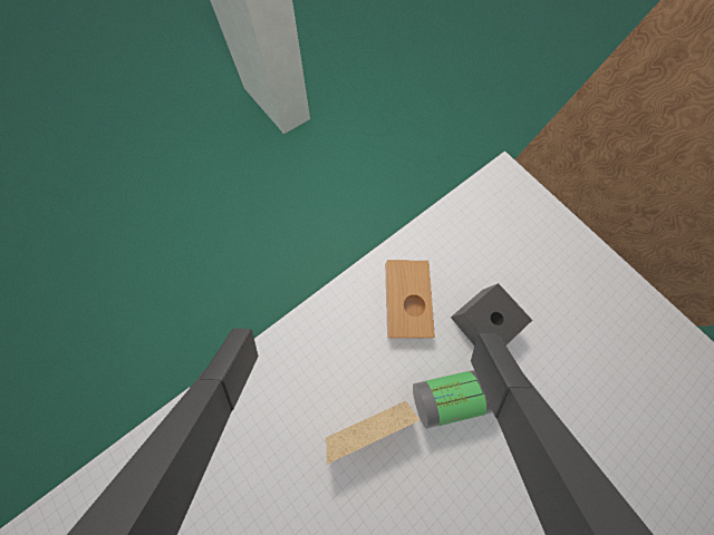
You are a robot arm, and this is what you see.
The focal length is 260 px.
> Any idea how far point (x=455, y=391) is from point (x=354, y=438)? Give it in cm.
14 cm
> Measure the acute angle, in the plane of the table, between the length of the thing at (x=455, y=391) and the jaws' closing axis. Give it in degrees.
12°
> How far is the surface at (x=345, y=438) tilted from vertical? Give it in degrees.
12°
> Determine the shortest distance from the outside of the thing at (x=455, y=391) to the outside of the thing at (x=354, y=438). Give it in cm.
1 cm
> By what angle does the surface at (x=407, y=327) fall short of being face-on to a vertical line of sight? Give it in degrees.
0°
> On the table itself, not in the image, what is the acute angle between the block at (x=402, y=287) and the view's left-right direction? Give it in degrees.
90°
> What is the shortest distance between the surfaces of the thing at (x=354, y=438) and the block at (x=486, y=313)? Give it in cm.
13 cm
